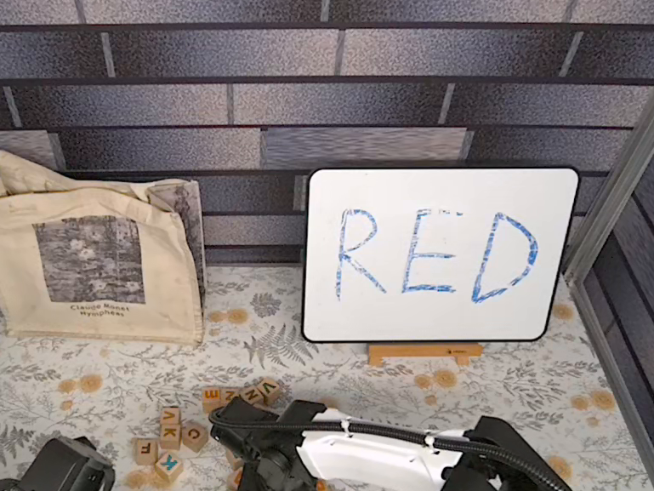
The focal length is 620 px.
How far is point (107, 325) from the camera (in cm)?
111.5
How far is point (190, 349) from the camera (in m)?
1.111
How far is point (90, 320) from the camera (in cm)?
110.2
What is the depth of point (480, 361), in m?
1.094
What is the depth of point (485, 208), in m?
0.957
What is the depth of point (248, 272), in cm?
123.1
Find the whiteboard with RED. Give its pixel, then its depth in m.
(393, 254), 0.983 m
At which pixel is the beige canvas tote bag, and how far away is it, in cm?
(105, 260), 102.2 cm
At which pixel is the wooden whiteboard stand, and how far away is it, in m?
(377, 353), 1.068 m
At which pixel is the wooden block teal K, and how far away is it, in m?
(167, 466), 0.932 m
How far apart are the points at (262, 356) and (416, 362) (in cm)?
27.3
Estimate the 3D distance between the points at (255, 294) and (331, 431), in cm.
57.9
